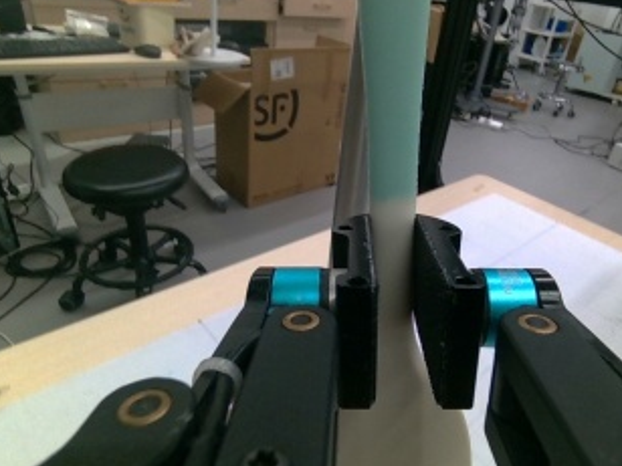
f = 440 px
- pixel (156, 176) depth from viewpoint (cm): 121.7
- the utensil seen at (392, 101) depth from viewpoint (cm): 8.7
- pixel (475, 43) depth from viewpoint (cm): 347.2
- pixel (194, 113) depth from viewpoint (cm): 261.1
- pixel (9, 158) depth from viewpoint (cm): 214.9
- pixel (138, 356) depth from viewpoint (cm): 43.0
